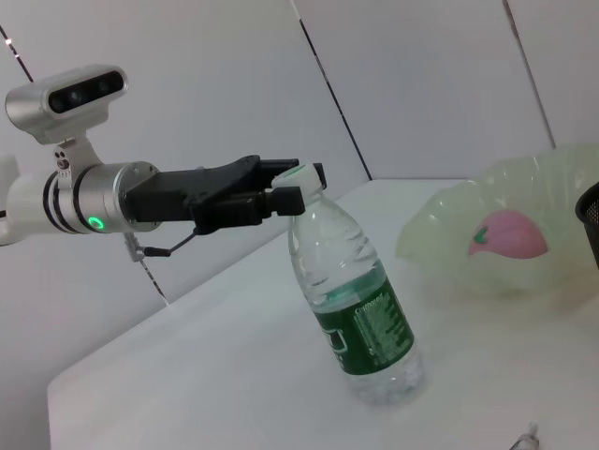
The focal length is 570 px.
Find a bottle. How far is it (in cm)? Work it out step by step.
Pixel: (340, 271)
Opposite edges: (291, 170), (400, 399)
Span in the image = √((400 - 291)² + (399 - 170)²) = 254 px
Real span ≈ 18.6 cm
Distance = focal length × real span / span in the image = 570 × 18.6 / 254 = 41.7 cm
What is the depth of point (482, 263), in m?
0.443
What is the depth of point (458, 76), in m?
0.675
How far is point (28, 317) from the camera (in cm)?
81.1
